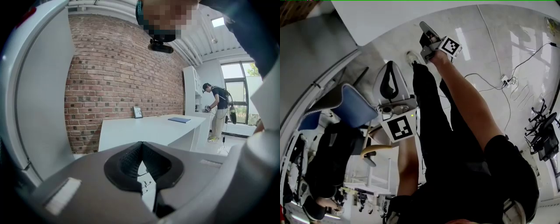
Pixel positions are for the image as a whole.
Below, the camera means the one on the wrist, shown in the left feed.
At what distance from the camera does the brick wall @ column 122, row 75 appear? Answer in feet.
2.3 feet
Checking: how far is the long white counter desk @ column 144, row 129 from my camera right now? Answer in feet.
1.4 feet
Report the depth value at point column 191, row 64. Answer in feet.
5.9 feet
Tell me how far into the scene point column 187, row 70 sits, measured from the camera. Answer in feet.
4.2 feet
